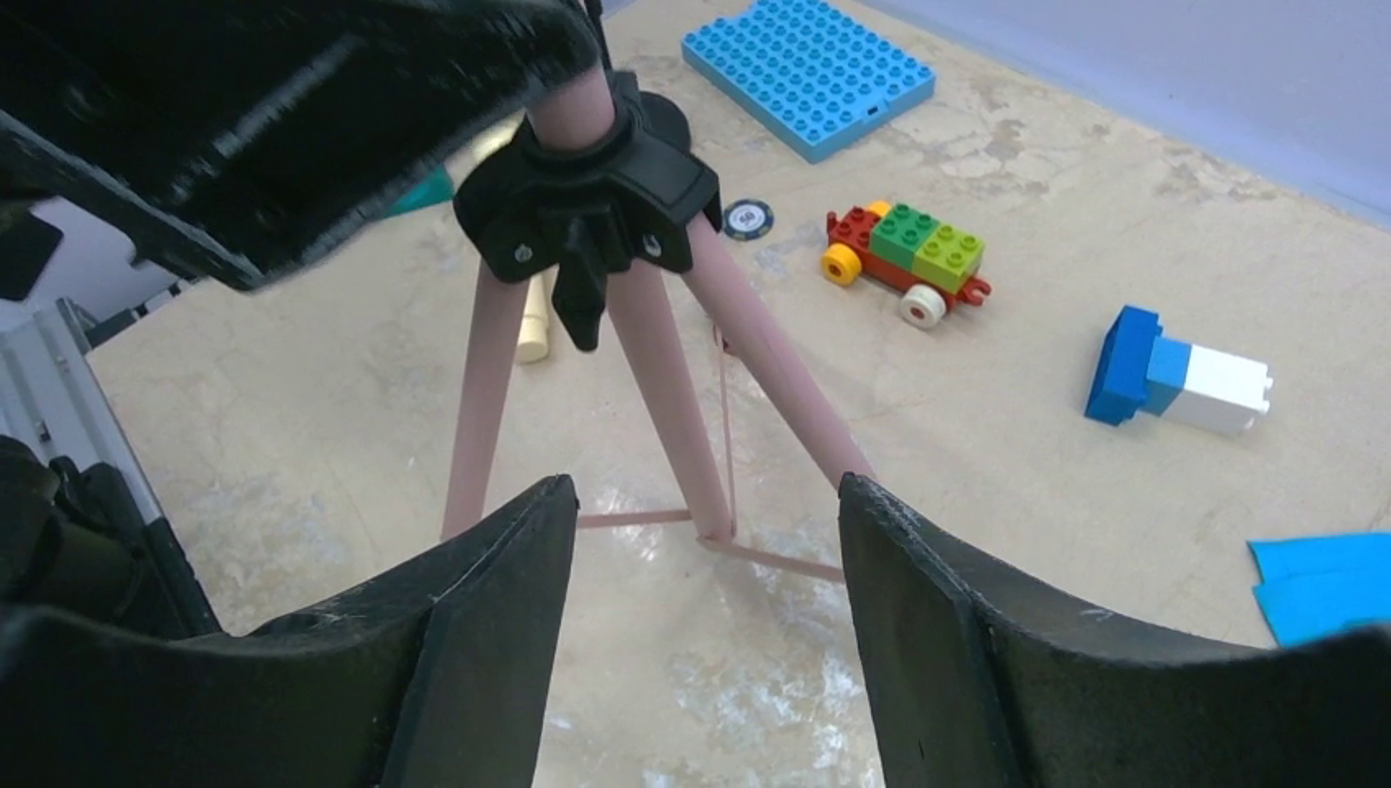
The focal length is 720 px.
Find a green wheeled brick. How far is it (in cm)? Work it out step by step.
Pixel: (901, 233)
Opposite edges: (885, 260), (916, 210)
Span in pixels = sqrt((916 - 885)^2 + (260 - 210)^2) = 59 px
Physical span ≈ 3.7 cm
Distance = focal length * physical span / span in pixels = 720 * 3.7 / 59 = 45.2 cm
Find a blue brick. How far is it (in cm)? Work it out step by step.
Pixel: (1117, 394)
Opposite edges: (1110, 422), (1142, 310)
Span in pixels = sqrt((1142 - 1110)^2 + (422 - 310)^2) = 116 px
Physical span ≈ 6.9 cm
Distance = focal length * physical span / span in pixels = 720 * 6.9 / 116 = 42.8 cm
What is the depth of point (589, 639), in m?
0.391
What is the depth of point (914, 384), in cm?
44.5
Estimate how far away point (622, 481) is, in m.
0.437
